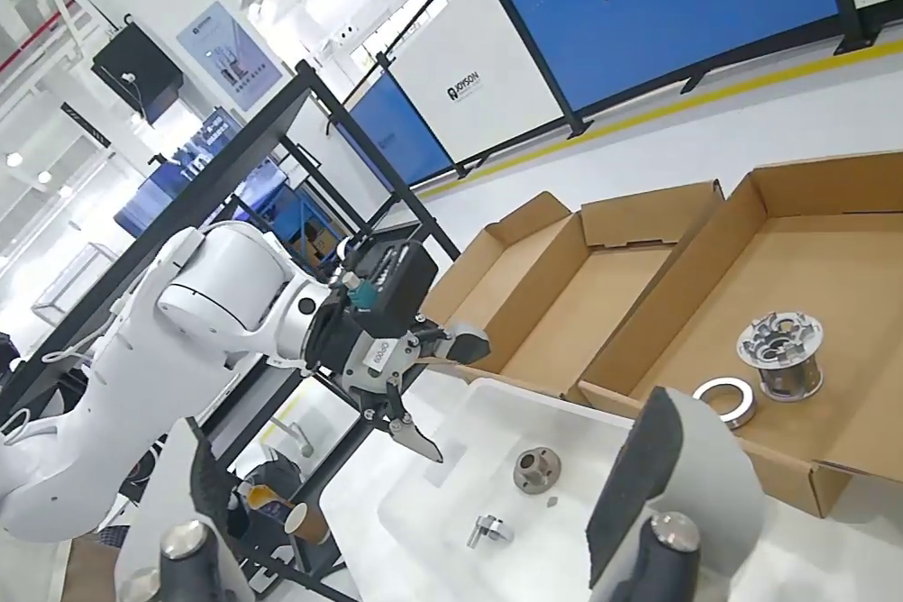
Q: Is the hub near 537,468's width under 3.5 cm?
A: no
